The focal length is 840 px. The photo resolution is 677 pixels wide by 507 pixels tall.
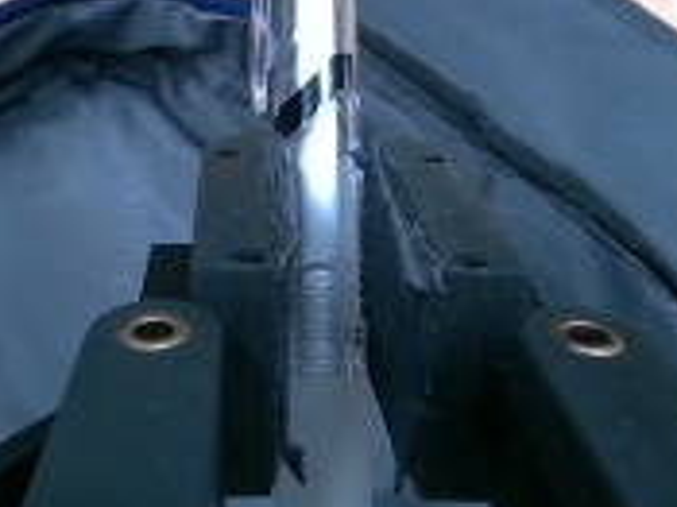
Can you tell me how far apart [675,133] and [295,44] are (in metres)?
0.124

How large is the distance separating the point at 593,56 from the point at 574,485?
0.172m

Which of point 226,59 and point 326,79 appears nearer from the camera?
point 326,79

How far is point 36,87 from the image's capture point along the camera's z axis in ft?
0.661

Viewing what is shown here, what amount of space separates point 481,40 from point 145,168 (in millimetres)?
87

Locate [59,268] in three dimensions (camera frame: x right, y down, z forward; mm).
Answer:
(-61, 3, 180)

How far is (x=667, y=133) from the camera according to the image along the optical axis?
198 mm

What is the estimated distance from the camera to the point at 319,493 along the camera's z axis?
9.5 cm

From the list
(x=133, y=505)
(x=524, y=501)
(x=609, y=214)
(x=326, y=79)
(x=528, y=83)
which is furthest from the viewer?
(x=528, y=83)

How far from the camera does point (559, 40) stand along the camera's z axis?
8.45 inches

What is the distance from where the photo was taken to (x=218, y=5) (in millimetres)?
199

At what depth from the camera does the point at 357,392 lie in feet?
0.319

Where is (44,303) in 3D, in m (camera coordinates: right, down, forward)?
(-0.063, 0.011, 0.175)

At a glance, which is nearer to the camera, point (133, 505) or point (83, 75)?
point (133, 505)

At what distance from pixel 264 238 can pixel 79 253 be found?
11.5cm

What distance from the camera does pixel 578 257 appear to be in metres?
0.174

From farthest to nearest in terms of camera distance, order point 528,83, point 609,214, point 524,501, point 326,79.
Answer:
point 528,83 > point 609,214 > point 326,79 > point 524,501

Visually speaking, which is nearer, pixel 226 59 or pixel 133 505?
pixel 133 505

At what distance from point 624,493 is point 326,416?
0.043 m

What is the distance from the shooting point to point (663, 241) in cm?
16.8

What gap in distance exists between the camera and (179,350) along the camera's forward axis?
6.9 cm

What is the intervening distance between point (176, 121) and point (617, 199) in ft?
0.337

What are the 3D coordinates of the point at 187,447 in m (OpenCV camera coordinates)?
(-0.011, 0.013, 0.059)
